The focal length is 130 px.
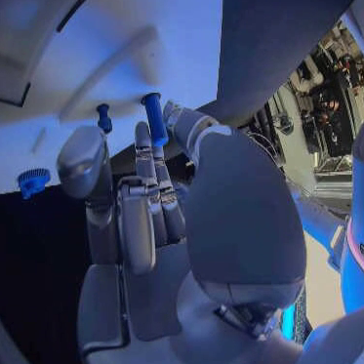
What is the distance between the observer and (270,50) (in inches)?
4.52

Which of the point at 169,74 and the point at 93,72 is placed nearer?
the point at 93,72

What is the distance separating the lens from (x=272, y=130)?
50.4 cm

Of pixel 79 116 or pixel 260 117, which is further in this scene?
pixel 260 117

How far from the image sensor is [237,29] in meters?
0.080

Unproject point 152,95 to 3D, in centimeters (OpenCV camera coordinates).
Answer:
(-3.1, -7.0, 12.0)

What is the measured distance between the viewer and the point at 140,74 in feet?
0.296

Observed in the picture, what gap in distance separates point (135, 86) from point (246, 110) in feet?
1.258

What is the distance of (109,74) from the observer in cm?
7.5

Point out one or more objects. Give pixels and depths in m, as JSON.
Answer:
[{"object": "blue peg", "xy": [153, 118], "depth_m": 0.118}]

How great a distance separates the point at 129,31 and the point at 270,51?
178mm

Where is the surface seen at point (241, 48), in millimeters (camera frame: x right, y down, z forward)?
(66, -119, 106)

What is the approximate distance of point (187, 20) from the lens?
6.3cm

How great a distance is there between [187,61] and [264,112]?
0.554 metres

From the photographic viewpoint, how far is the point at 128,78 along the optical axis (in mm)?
88

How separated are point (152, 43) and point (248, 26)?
92mm

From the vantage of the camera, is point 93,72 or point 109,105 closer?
point 93,72

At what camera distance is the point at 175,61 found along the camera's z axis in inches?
3.75
